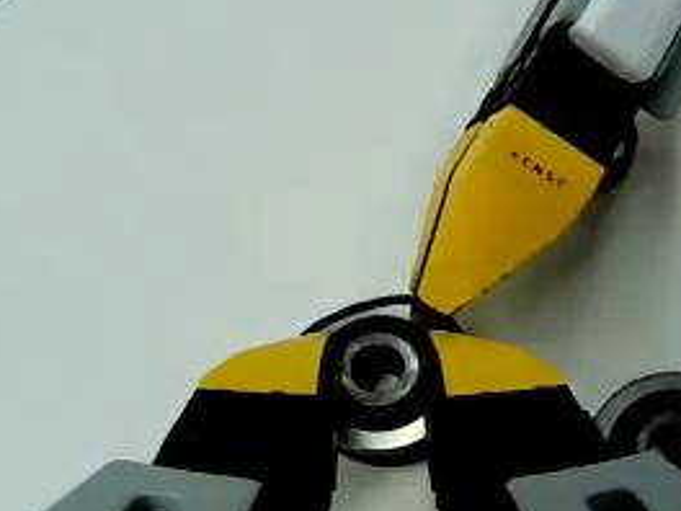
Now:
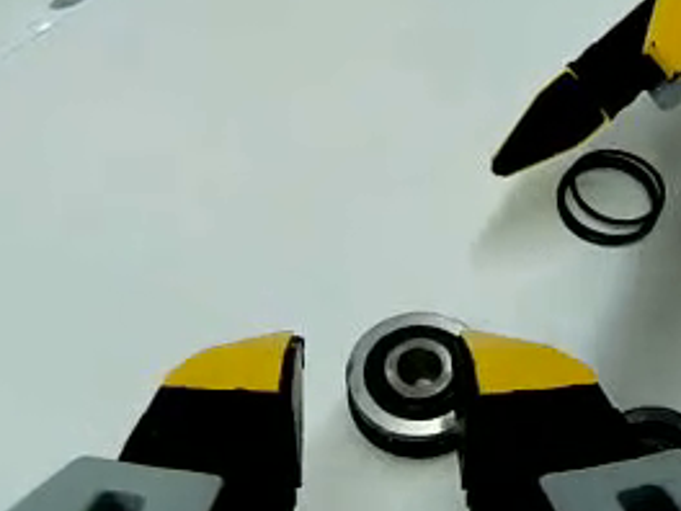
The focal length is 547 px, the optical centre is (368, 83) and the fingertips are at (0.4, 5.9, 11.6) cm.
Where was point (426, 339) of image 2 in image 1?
[385, 333]
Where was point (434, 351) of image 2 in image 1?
[395, 348]
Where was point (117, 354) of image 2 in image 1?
[88, 366]
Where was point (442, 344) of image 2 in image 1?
[405, 340]
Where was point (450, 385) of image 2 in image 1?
[414, 387]
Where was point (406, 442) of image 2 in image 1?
[368, 455]
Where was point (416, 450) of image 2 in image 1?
[381, 460]
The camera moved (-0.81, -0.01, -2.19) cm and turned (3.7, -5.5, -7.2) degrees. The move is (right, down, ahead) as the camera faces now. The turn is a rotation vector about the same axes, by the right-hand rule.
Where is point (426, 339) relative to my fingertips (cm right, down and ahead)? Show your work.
Same point in image 1: (385, 333)
Lens distortion: noticeable, but triangulation still works here
With the camera's turn undone = (385, 333) rotated by (-3.7, 5.5, 7.2) degrees = (404, 382)
Parallax in y = 382 - 339 = 43 px
Pixels from centre = 382 - 83 = 299 px
Depth = (focal length × move down - pixels from centre × move ahead) / parallax = (547 × (-0.01) - 299 × (-2.19)) / 43 = (-5.47 - (-654.81)) / 43 = 649.34 / 43 = 15.1 cm
Right of the camera ≈ 1.8 cm
Down from the camera ≈ 7.7 cm
Offset = (right, down, depth) - fingertips = (1.8, 7.7, 15.1) - (0.4, 5.9, 11.6) = (1.4, 1.8, 3.5) cm
If I closed now, would that point be between the fingertips? no
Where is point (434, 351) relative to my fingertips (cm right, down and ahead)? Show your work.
Same point in image 1: (395, 348)
Lens distortion: noticeable, but triangulation still works here
With the camera's turn undone = (395, 348) rotated by (-3.7, 5.5, 7.2) degrees = (413, 400)
Parallax in y = 400 - 351 = 49 px
Pixels from centre = 400 - 83 = 317 px
Depth = (focal length × move down - pixels from centre × move ahead) / parallax = (547 × (-0.01) - 317 × (-2.19)) / 49 = (-5.47 - (-694.23)) / 49 = 688.76 / 49 = 14.1 cm
Right of the camera ≈ 1.9 cm
Down from the camera ≈ 7.6 cm
Offset = (right, down, depth) - fingertips = (1.9, 7.6, 14.1) - (0.4, 5.9, 11.6) = (1.5, 1.7, 2.5) cm
If I closed now, would that point be between the fingertips? no
